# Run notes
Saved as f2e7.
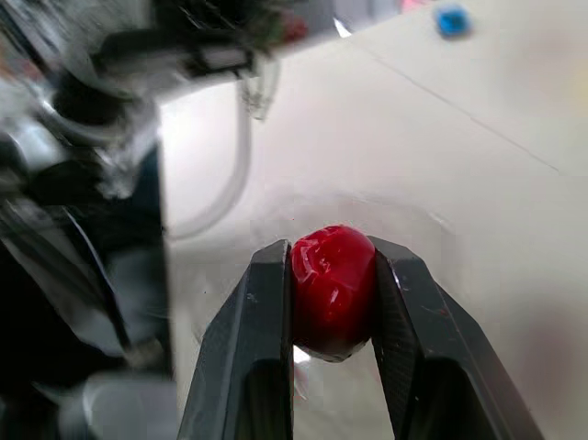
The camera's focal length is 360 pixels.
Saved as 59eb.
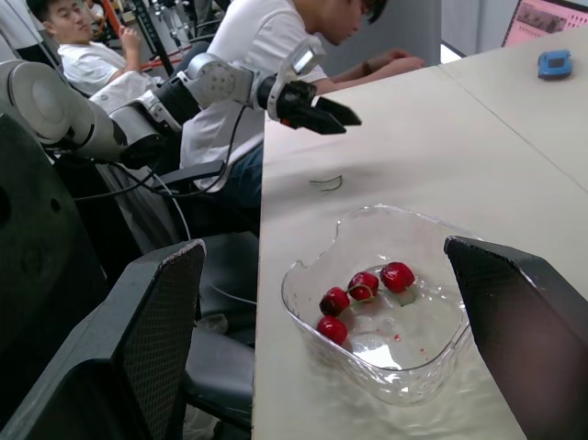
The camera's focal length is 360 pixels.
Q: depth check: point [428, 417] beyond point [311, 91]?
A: No.
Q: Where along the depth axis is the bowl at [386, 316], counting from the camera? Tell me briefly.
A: Depth: 13.4 inches.
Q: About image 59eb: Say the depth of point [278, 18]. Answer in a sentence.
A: It's about 33.4 inches away.
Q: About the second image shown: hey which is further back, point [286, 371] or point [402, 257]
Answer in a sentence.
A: Point [402, 257] lies farther out.
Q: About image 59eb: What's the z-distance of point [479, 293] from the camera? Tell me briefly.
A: Depth: 3.4 inches.
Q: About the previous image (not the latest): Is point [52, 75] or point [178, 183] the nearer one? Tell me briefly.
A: Looks like point [52, 75].
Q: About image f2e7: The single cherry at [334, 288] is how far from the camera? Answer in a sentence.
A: It's 2.9 inches away.
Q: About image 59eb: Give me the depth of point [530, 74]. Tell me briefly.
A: Estimated at 25.0 inches.
